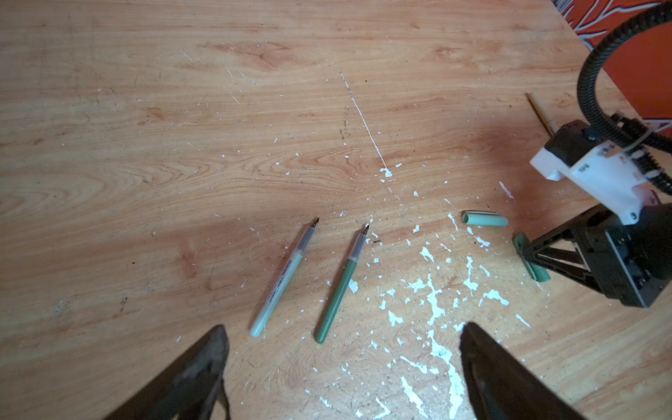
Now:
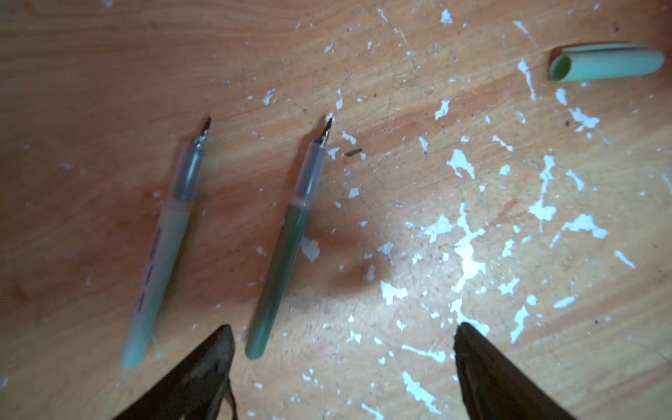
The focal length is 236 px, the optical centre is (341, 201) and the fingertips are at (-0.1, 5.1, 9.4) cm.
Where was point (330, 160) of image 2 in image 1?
[366, 243]
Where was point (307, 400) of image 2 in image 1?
[342, 387]
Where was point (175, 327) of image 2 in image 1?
[277, 319]
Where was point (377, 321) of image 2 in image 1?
[386, 336]
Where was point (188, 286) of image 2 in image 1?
[289, 297]
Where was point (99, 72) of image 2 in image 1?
[277, 195]
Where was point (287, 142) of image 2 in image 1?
[347, 233]
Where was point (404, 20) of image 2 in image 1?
[398, 192]
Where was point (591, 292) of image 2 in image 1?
[508, 339]
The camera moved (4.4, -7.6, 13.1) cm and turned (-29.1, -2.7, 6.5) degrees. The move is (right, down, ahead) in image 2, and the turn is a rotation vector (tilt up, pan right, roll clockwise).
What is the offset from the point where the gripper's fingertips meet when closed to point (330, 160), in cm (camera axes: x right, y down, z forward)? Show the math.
In image 1: (366, 243)
Lens distortion: small
Corrected for the turn = (366, 243) rotated by (29.1, 2.7, -6.5) degrees = (377, 116)
Parallax in x = 377 − 330 = 47 px
Pixels from centre = 377 − 341 = 36 px
Depth = (focal length × move right − pixels from centre × move ahead) / parallax = (236 × 4.4 − 36 × 13.1) / 47 = (1038.4 − 471.6) / 47 = 566.8 / 47 = 12.1 cm
Right of the camera = (x − centre x) × depth / focal length = (330 − 341) × 12.1 / 236 = -0.6 cm
Down from the camera = (y − centre y) × depth / focal length = (160 − 201) × 12.1 / 236 = -2.1 cm
From the fingertips = (right, down, depth) − fingertips = (-0.6, -2.1, 12.1) − (-0.1, 5.1, 9.4) = (-0.5, -7.2, 2.7) cm
Between the fingers? no
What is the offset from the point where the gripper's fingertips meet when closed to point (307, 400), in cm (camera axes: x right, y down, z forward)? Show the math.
In image 1: (342, 387)
Lens distortion: small
Corrected for the turn = (342, 387) rotated by (29.1, 2.7, -6.5) degrees = (363, 238)
Parallax in y = 238 − 400 = -162 px
Pixels from centre = 238 − 201 = 37 px
Depth = (focal length × move down − pixels from centre × move ahead) / parallax = (236 × (-7.6) − 37 × 13.1) / (-162) = (-1793.6 − 484.7) / (-162) = -2278.3 / (-162) = 14.1 cm
Right of the camera ≈ -2.0 cm
Down from the camera ≈ 11.1 cm
From the fingertips = (right, down, depth) − fingertips = (-2.0, 11.1, 14.1) − (-0.1, 5.1, 9.4) = (-1.9, 6.0, 4.7) cm
Between the fingers? no
